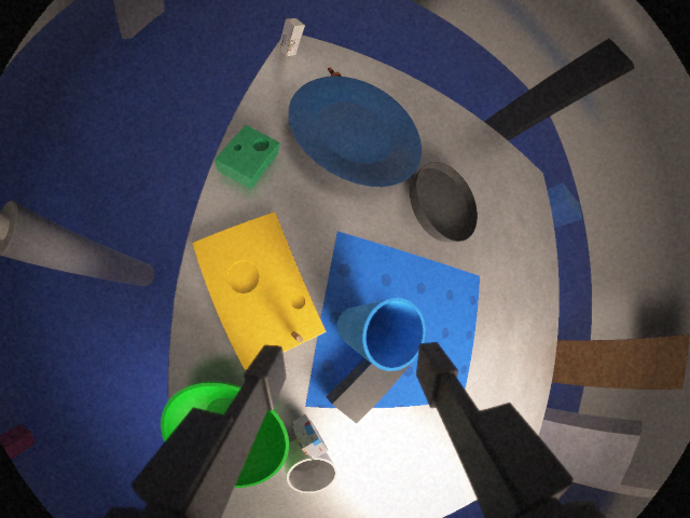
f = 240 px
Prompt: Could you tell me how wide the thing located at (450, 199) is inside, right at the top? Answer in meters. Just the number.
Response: 0.136

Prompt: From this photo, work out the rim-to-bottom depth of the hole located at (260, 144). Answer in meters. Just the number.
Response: 0.007

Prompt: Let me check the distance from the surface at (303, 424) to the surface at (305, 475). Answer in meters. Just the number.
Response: 0.090

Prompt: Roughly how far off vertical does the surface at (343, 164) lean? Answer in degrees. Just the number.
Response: 67

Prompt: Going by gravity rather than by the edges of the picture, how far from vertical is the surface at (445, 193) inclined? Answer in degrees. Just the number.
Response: 90

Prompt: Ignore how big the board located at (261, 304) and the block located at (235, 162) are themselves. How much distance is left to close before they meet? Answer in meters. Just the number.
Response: 0.040

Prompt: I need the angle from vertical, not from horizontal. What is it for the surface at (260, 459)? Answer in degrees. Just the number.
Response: 31

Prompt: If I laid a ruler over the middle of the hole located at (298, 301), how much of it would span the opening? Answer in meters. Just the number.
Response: 0.017

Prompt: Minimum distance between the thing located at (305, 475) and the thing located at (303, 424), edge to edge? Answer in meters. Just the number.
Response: 0.008

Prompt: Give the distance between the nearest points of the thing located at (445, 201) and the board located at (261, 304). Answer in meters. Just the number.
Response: 0.192

